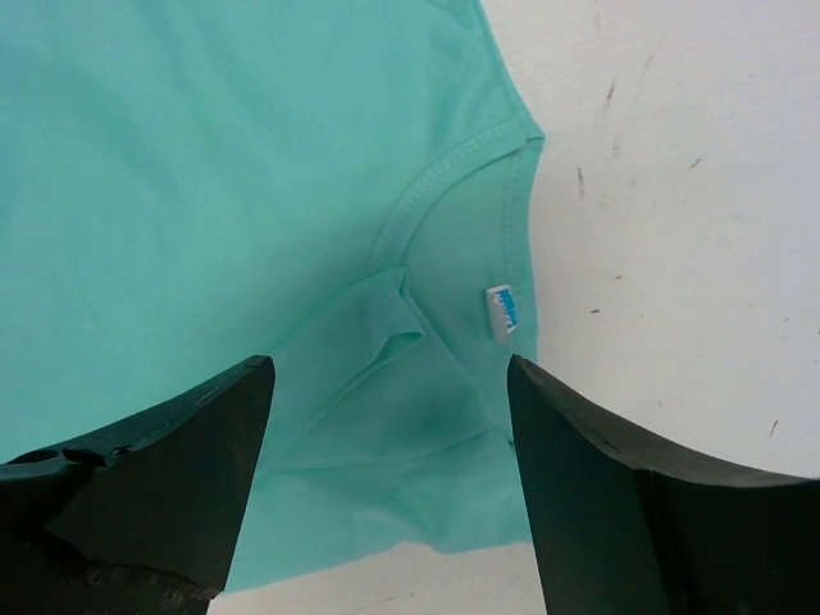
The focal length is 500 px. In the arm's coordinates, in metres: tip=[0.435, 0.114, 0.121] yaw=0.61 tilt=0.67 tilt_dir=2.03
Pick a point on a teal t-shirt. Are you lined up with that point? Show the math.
Teal t-shirt: at (288, 180)
Where the gripper would land if lowered straight down: (374, 301)
Gap right in the picture ≈ -0.039 m
Gap up in the picture ≈ 0.059 m
Picture right, in the arm's axes = (cos(yaw), sin(yaw)) = (cos(0.61), sin(0.61)) = (0.820, 0.573)
Picture up, in the arm's axes = (-sin(yaw), cos(yaw)) = (-0.573, 0.820)
Move = gap right × picture right + gap up × picture up = -0.039 × (0.820, 0.573) + 0.059 × (-0.573, 0.820) = (-0.066, 0.026) m
Target = tip + move = (0.435, 0.114) + (-0.066, 0.026) = (0.369, 0.140) m
Length of the move = √((-0.066)² + 0.026²) = 0.071 m
Lined up (within 0.02 m)? 0.071 ≥ 0.02, so no
